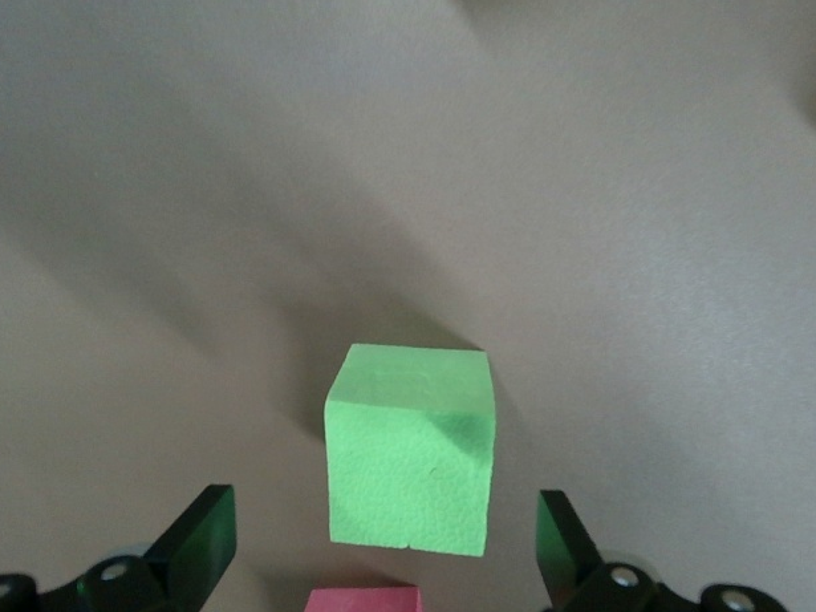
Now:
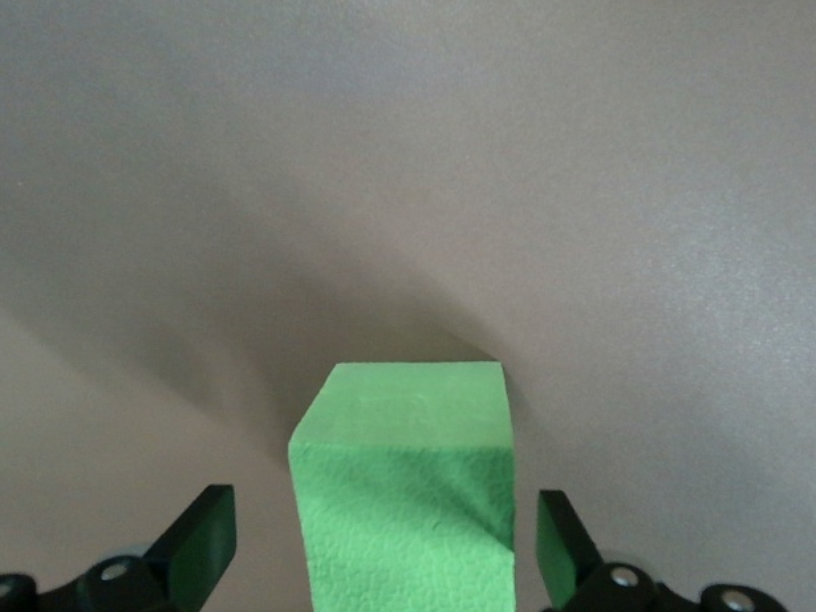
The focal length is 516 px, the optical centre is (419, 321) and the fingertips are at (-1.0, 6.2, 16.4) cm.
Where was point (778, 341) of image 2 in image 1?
[700, 351]
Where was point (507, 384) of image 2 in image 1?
[491, 369]
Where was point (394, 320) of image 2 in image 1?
[398, 310]
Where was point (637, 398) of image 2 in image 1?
[590, 388]
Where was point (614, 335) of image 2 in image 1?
[577, 337]
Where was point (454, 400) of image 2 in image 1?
[450, 378]
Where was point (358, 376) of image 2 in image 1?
[373, 355]
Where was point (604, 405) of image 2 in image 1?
[564, 392]
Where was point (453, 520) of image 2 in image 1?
[446, 467]
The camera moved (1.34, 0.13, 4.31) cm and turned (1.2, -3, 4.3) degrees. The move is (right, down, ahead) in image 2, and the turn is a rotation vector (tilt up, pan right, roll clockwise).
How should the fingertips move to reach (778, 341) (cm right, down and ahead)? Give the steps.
Match in image 1: (700, 351)
Lens distortion: small
Without the rotation = (700, 351) rotated by (-1.2, 3, -4.3) degrees = (738, 340)
Parallax in x = 738 − 778 = -40 px
Pixels from centre = 738 − 419 = 319 px
Depth = (focal length × move right − pixels from centre × move ahead) / parallax = (516 × 1.34 − 319 × 4.31) / (-40) = (691.44 − 1374.89) / (-40) = -683.45 / (-40) = 17.1 cm
Right of the camera ≈ 12.1 cm
Down from the camera ≈ 0.7 cm
Offset = (right, down, depth) − fingertips = (12.1, 0.7, 17.1) − (-1.0, 6.2, 16.4) = (13.1, -5.5, 0.7) cm
Between the fingers? no
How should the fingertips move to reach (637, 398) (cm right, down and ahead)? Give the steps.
Match in image 1: (590, 388)
Lens distortion: small
Without the rotation = (590, 388) rotated by (-1.2, 3, -4.3) degrees = (626, 386)
Parallax in y = 386 − 398 = -12 px
Pixels from centre = 386 − 321 = 65 px
Depth = (focal length × move down − pixels from centre × move ahead) / parallax = (516 × 0.13 − 65 × 4.31) / (-12) = (67.08 − 280.15) / (-12) = -213.07 / (-12) = 17.8 cm
Right of the camera = (x − centre x) × depth / focal length = (637 − 419) × 17.8 / 516 = 7.5 cm
Down from the camera = (y − centre y) × depth / focal length = (398 − 321) × 17.8 / 516 = 2.7 cm
Offset = (right, down, depth) − fingertips = (7.5, 2.7, 17.8) − (-1.0, 6.2, 16.4) = (8.5, -3.5, 1.4) cm
Between the fingers? no
